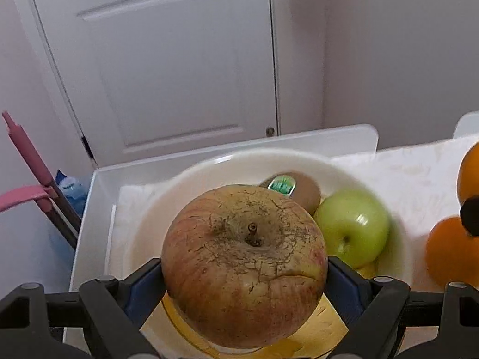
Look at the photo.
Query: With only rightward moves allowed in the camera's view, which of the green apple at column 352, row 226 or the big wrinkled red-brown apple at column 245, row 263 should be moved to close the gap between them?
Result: the big wrinkled red-brown apple
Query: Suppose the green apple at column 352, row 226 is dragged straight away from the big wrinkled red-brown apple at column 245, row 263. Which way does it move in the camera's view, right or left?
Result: right
